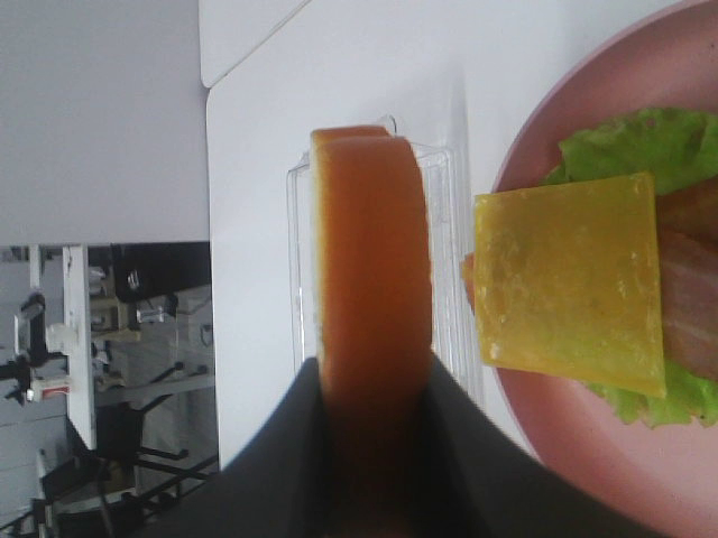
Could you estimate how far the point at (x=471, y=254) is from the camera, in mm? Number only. 273
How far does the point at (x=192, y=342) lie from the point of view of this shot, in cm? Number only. 318.4
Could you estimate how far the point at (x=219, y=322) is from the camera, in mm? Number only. 707
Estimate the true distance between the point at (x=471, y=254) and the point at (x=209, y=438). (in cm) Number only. 314.8
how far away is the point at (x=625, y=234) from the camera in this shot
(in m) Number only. 0.205
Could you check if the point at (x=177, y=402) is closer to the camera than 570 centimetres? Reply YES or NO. YES
